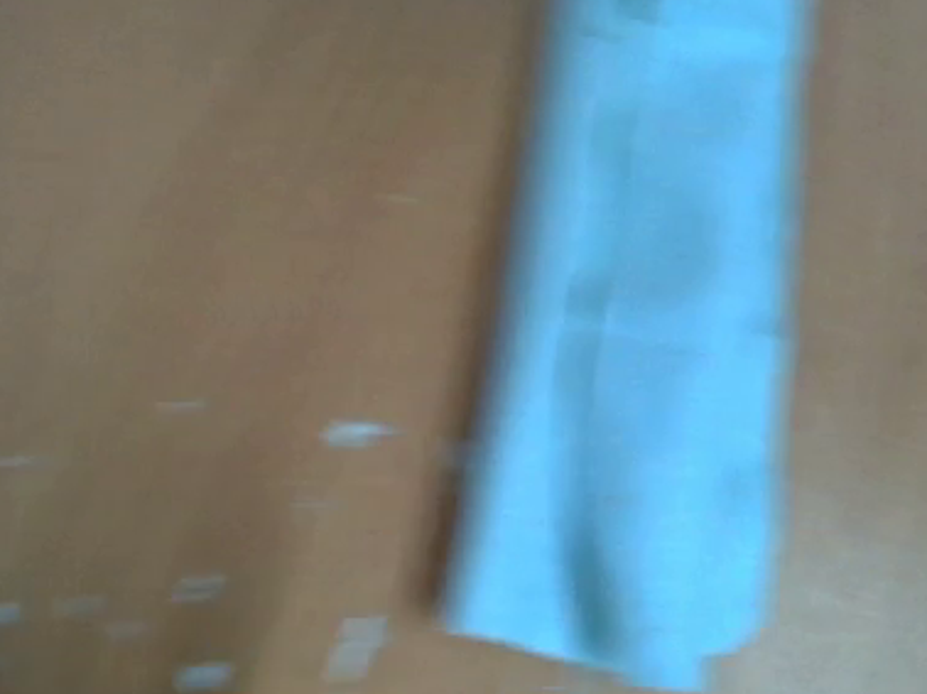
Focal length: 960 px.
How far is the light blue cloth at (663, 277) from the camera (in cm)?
17.3
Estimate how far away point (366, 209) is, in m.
0.17
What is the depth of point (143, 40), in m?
0.17
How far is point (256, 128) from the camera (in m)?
0.17
